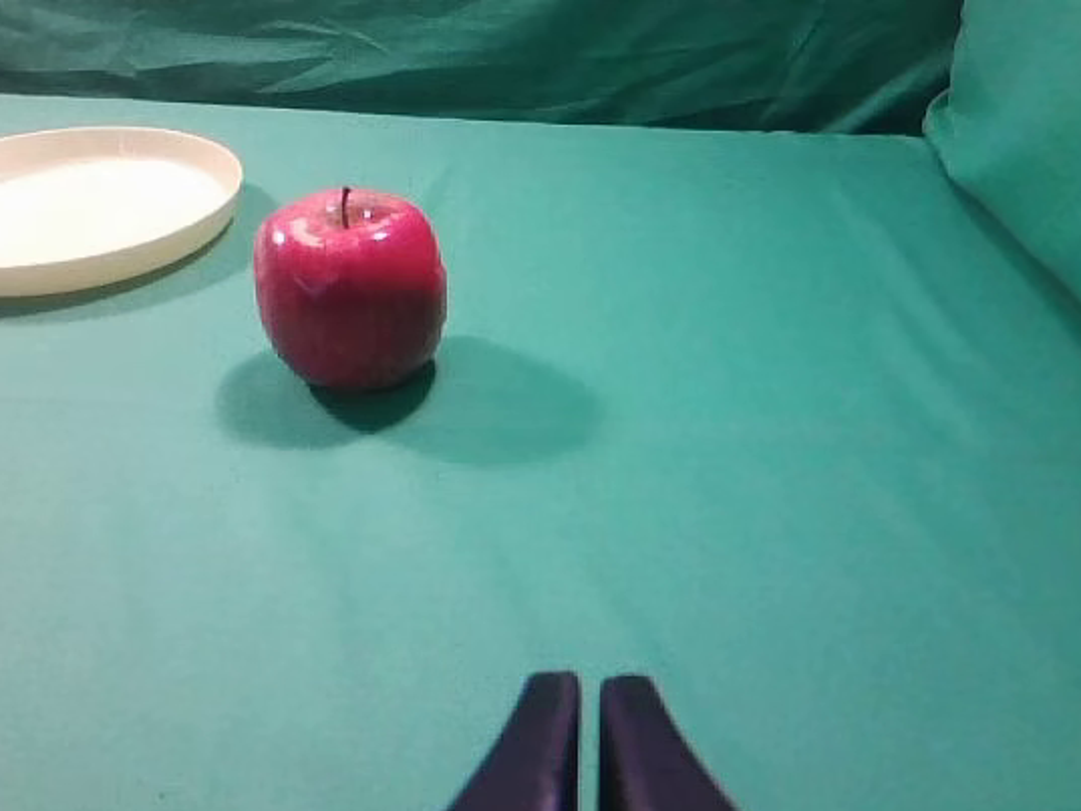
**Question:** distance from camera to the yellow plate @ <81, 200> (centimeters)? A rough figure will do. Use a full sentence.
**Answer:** The yellow plate @ <81, 200> sits 56 cm from the camera.

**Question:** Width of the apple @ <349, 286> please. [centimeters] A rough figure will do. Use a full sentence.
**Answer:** The apple @ <349, 286> is approximately 7 cm in width.

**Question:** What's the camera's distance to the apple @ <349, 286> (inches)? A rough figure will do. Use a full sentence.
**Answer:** The apple @ <349, 286> has a depth from the camera of 15 in.

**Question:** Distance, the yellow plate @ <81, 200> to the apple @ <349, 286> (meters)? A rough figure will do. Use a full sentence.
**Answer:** The segment joining the yellow plate @ <81, 200> and the apple @ <349, 286> has a length of 0.28 m.

